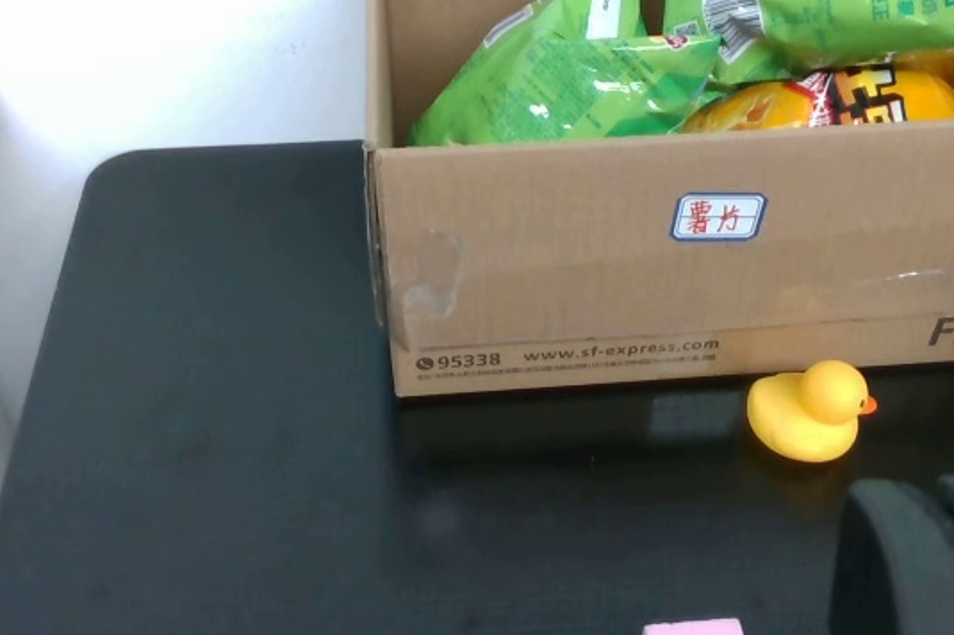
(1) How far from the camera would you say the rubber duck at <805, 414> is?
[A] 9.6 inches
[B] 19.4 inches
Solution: B
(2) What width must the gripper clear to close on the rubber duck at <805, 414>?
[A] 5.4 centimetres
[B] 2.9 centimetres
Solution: A
